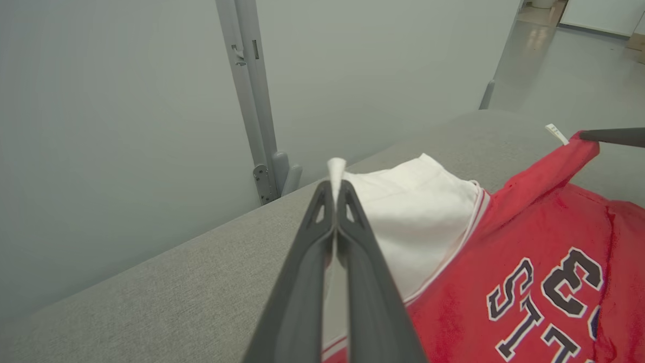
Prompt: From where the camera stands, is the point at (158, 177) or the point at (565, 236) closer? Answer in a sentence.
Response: Looking at the point at (158, 177) and the point at (565, 236), the camera sits closer to the point at (565, 236).

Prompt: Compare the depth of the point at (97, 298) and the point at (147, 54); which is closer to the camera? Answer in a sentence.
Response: Of the point at (97, 298) and the point at (147, 54), the lower depth value goes to the point at (97, 298).

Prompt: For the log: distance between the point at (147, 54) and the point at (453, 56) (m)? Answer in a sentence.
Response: The distance from the point at (147, 54) to the point at (453, 56) is 0.827 metres.

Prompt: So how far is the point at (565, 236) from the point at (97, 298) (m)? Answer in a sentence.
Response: As the crow flies, the point at (565, 236) to the point at (97, 298) is 0.521 metres.

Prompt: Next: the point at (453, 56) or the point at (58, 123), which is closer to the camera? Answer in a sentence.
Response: Between the point at (453, 56) and the point at (58, 123), the one that comes first in depth is the point at (58, 123).

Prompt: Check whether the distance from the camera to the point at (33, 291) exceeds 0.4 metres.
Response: Yes.

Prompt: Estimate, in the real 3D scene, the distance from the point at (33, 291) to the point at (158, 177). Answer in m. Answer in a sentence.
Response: A straight line from the point at (33, 291) to the point at (158, 177) would be 0.334 metres long.

